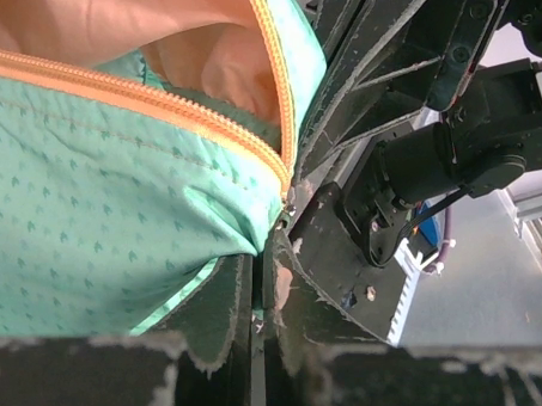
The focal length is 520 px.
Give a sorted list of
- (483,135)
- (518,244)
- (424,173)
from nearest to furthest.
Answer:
(483,135), (424,173), (518,244)

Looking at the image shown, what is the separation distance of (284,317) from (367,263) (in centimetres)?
33.2

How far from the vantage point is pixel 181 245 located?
12.5 cm

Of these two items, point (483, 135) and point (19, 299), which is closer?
point (19, 299)

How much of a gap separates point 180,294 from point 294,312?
49 mm

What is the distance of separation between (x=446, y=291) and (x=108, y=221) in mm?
440

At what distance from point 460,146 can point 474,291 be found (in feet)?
0.730

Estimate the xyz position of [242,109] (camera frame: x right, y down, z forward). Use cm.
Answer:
(-0.8, -2.7, 14.5)

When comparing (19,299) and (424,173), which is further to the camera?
(424,173)

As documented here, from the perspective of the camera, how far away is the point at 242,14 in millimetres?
135

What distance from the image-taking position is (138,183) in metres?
0.123

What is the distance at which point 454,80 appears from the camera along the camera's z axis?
0.204 m

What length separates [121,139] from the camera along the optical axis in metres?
0.123

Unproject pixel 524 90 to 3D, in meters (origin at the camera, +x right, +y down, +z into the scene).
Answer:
(0.188, -0.084, 0.380)

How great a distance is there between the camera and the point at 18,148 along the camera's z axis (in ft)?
0.436

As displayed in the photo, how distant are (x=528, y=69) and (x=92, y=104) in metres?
0.359

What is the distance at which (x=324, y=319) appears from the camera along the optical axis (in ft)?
0.284

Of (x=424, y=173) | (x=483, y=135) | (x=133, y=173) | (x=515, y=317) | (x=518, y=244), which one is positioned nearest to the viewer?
(x=133, y=173)

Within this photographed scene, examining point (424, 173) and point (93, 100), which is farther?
point (424, 173)

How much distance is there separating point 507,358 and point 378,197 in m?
0.411

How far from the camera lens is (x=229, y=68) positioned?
14.4 centimetres

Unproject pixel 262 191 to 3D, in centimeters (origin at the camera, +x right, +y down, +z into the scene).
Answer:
(-0.2, -0.3, 12.5)

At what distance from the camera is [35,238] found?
134 mm
